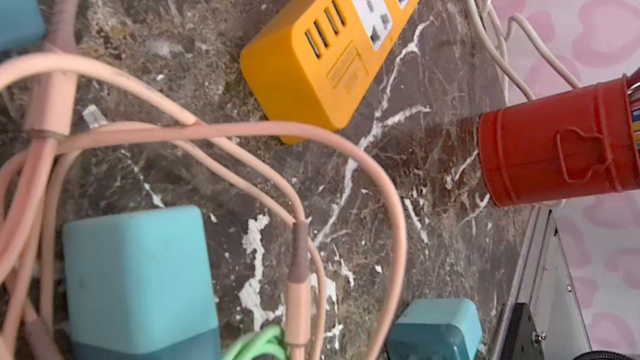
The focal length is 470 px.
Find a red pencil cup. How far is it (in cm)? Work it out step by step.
Position in the image: (555, 145)
Opposite edges: (549, 97), (567, 197)
Size in the image = √((567 − 549)² + (197 − 97)²) = 102 px
True size ≈ 8.4 cm
Distance from the camera = focal length × true size ÷ size in the image = 470 × 8.4 ÷ 102 = 38.7 cm
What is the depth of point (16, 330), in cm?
12.9
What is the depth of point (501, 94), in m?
0.527
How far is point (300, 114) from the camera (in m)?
0.211
